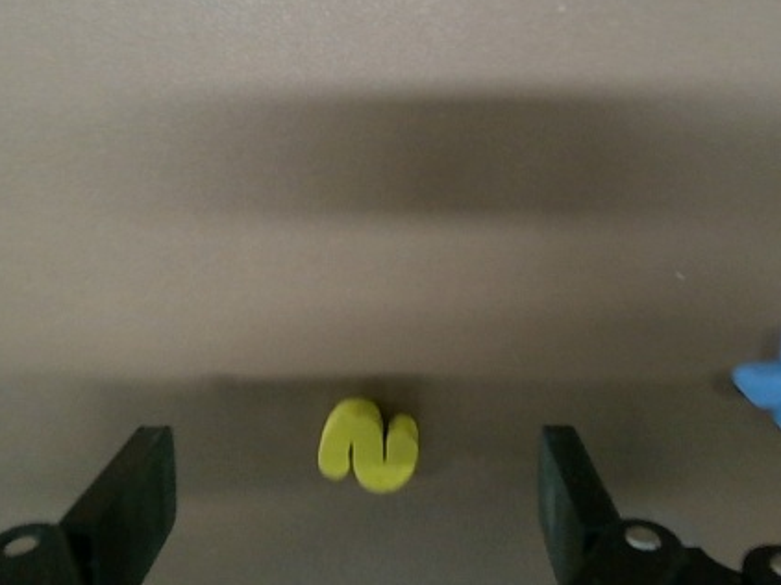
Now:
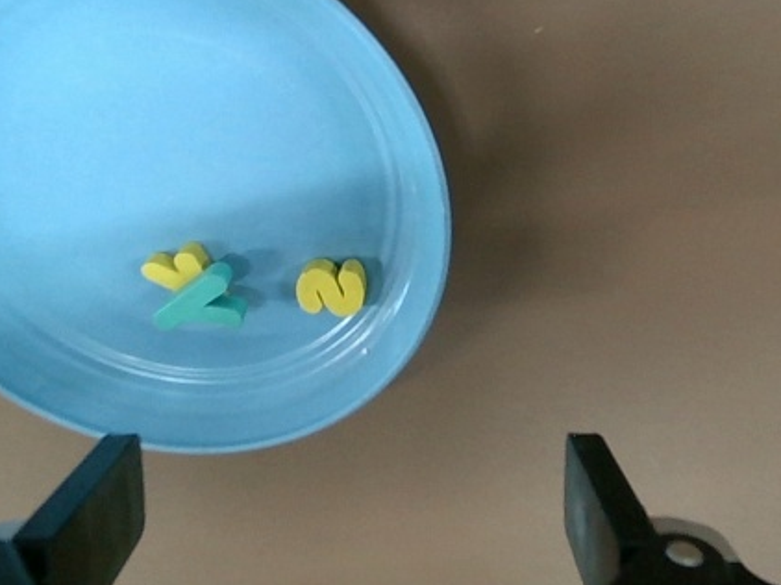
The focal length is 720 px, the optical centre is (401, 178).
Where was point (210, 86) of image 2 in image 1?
out of view
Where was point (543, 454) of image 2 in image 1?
out of view
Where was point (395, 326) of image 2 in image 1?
out of view
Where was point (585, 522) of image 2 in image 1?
on the gripper
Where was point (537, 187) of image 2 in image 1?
out of view
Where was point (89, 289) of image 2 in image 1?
out of view
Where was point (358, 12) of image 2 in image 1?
out of view
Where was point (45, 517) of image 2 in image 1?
on the gripper
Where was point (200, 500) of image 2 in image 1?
out of view
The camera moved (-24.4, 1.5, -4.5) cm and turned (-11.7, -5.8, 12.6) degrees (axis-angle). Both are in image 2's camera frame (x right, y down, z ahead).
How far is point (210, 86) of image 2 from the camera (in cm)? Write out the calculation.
Same point in image 1: out of view, so can't triangulate
Depth by eye ≈ 23.1 cm
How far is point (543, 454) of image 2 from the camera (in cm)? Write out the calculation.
Same point in image 1: out of view, so can't triangulate
Depth by eye ≈ 29.9 cm
